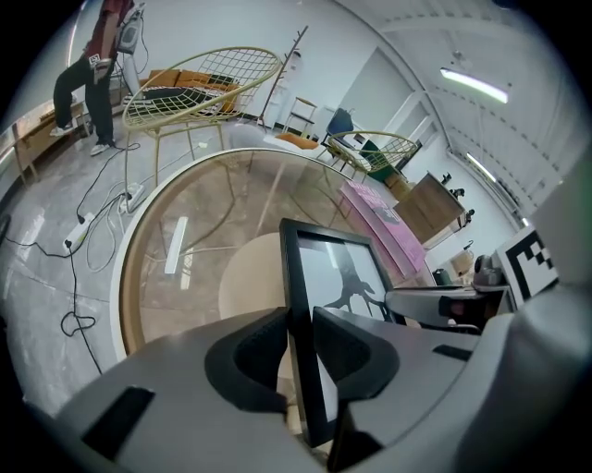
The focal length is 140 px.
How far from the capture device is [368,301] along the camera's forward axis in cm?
12.4

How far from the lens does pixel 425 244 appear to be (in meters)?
1.029

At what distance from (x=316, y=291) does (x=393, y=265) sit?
19.7 cm

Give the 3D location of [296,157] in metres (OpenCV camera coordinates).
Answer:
(-0.005, -0.217, 0.346)

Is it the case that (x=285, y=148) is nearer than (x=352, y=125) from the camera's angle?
Yes

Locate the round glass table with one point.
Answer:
(125, 276)

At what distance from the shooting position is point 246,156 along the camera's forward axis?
0.254m

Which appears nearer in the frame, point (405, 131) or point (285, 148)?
point (285, 148)

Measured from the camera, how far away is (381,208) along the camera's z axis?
0.287 m

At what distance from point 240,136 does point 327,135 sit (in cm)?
146.3

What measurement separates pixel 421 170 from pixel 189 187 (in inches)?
236.56

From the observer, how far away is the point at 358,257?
0.146 m

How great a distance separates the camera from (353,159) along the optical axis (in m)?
0.663

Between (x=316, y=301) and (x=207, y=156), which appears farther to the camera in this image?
(x=207, y=156)

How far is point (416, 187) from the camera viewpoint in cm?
102.2

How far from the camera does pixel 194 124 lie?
1.208 metres

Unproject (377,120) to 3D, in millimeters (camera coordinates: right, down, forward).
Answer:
(1862, -2756, 2443)

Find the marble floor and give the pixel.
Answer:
(80,276)

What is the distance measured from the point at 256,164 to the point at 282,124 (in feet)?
9.337
